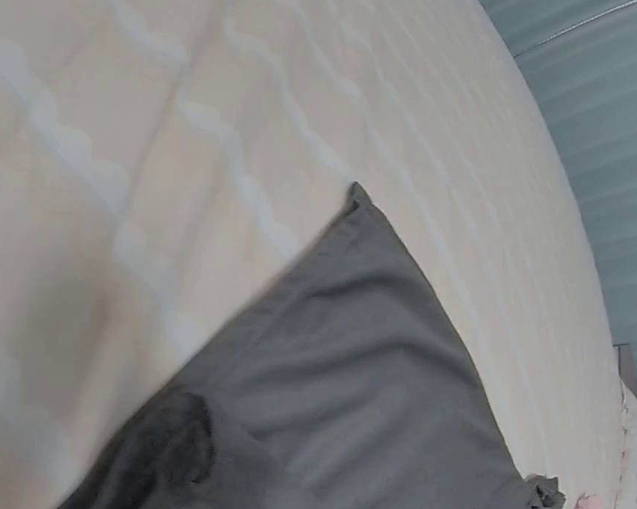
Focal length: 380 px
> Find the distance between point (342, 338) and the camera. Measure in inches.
8.4in.
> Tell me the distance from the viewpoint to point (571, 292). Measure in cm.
76.8cm.
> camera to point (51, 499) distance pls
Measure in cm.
9.4cm.
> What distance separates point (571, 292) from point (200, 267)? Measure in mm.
841mm.
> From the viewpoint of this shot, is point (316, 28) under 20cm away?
No.
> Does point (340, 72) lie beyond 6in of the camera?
Yes.
